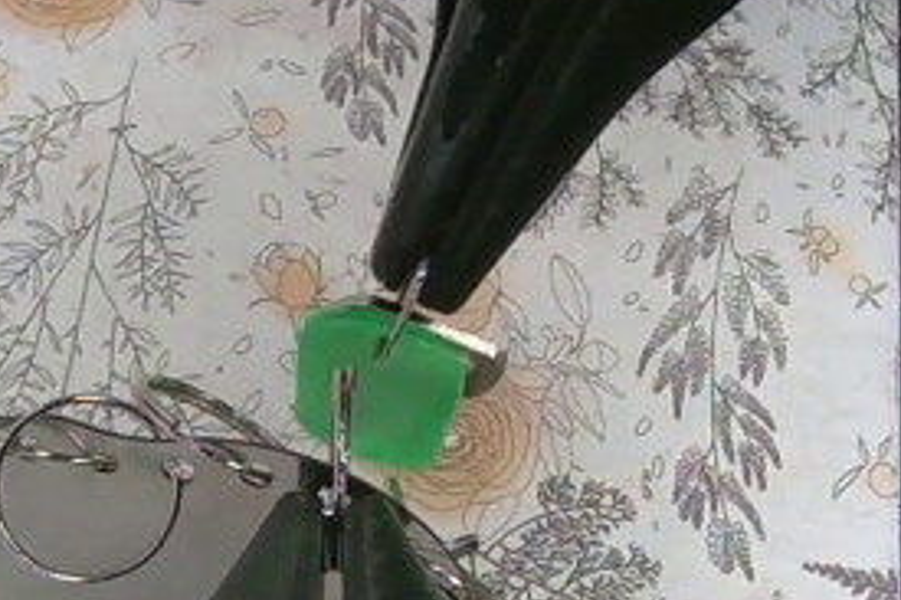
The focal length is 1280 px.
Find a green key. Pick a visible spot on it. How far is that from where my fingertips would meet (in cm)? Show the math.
Where the fingertips would meet: at (325, 520), depth ≈ 14.9 cm
Green key: at (411, 385), depth ≈ 15.4 cm
Forward = object depth - fingertip depth = 15.4 - 14.9 = 0.5 cm
Right of the fingertips ≈ 1.0 cm
Down from the fingertips ≈ -1.6 cm
Straight-line distance = √(forward² + right² + down²) = √(0.5² + 1.0² + (-1.6)²) = 2.0 cm
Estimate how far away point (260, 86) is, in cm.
33.9
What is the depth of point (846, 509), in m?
0.295
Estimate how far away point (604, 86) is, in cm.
12.0
